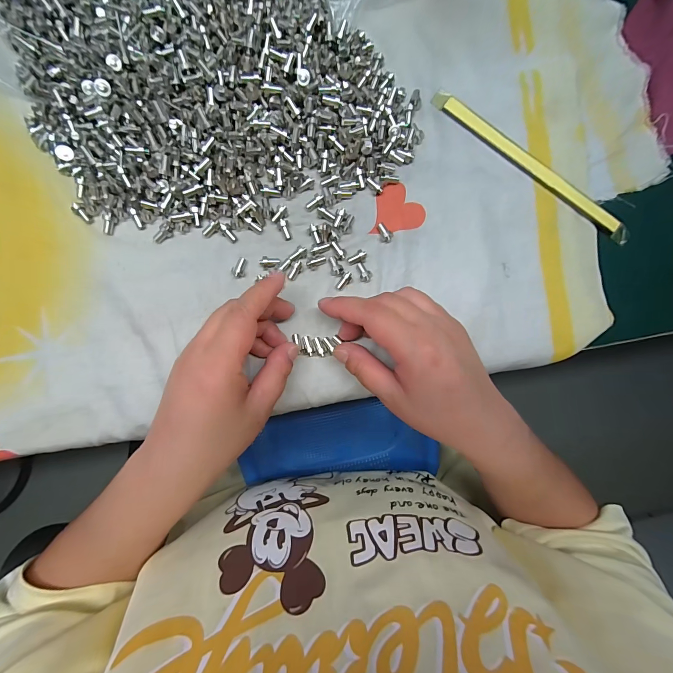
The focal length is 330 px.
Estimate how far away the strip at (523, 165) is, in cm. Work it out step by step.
Opposite edges: (435, 95), (627, 239)
True size ≈ 19.8 cm
Size in pixels = sqrt((627 - 435)^2 + (239 - 95)^2) = 240 px
Distance = focal length * true size / size in pixels = 330 * 19.8 / 240 = 27.2 cm
